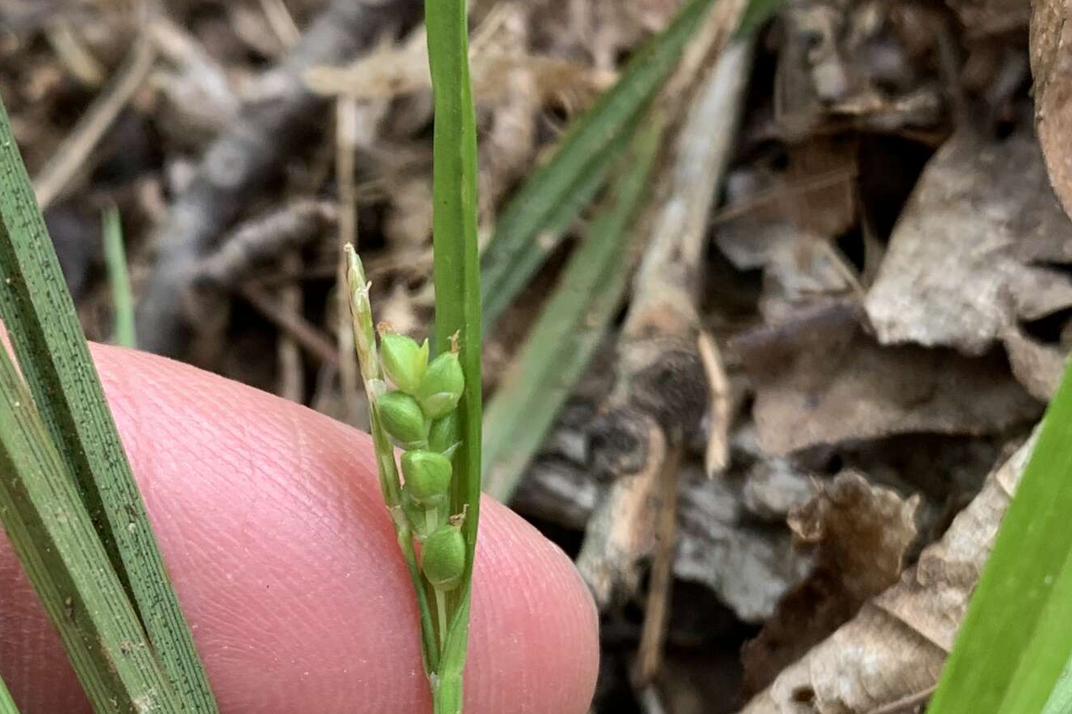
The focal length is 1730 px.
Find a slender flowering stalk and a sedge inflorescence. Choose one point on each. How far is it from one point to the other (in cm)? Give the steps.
Slender flowering stalk: pixel (421, 513), depth ≈ 7.4 cm
Sedge inflorescence: pixel (424, 450), depth ≈ 7.2 cm
Gap in the image plane ≈ 0.3 cm
Depth gap = 7.4 - 7.2 = 0.2 cm
Straight-line distance = √(gap in the image plane² + depth gap²) = √(0.3² + 0.2²) = 0.4 cm
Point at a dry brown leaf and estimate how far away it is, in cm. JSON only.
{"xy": [841, 711], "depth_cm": 9.5}
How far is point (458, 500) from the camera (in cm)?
7.5
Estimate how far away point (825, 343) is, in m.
0.11
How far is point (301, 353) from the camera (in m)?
0.14
